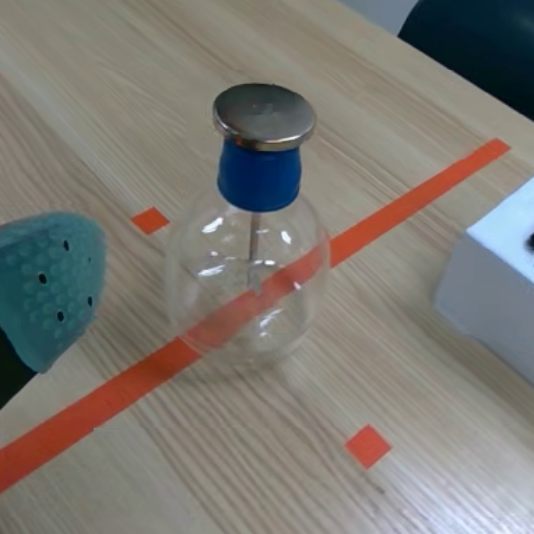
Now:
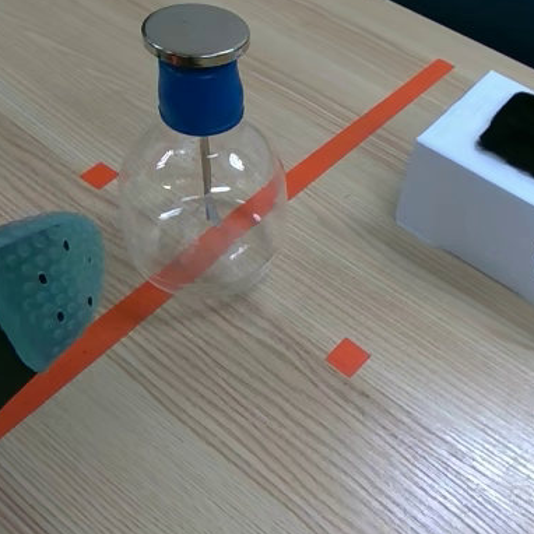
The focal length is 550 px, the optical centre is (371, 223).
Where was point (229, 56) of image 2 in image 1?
[293, 143]
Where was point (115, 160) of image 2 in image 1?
[168, 207]
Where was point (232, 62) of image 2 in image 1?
[295, 148]
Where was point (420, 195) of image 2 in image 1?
[462, 284]
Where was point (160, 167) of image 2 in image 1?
[210, 230]
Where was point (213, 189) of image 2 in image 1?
[258, 261]
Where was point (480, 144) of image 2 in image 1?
[529, 244]
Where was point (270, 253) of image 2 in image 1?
[306, 326]
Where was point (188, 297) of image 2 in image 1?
[217, 359]
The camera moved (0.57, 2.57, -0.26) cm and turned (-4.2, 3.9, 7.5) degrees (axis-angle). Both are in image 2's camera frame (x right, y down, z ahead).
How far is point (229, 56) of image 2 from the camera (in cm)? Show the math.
In image 1: (293, 143)
Lens distortion: small
Corrected for the turn = (293, 143) rotated by (4.2, -3.9, -7.5) degrees = (240, 114)
Disparity in y = 114 - 56 = 58 px
Pixels from centre = 114 - 223 = -109 px
Depth = (focal length × move down - pixels from centre × move ahead) / disparity = (550 × 2.57 - (-109) × (-0.26)) / 58 = (1413.5 - 28.34) / 58 = 1385.16 / 58 = 23.9 cm
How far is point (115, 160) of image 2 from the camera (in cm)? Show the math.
In image 1: (168, 207)
Lens distortion: small
Corrected for the turn = (168, 207) rotated by (4.2, -3.9, -7.5) degrees = (121, 196)
Disparity in y = 196 - 160 = 36 px
Pixels from centre = 196 - 223 = -27 px
Depth = (focal length × move down - pixels from centre × move ahead) / disparity = (550 × 2.57 - (-27) × (-0.26)) / 36 = (1413.5 - 7.02) / 36 = 1406.48 / 36 = 39.1 cm
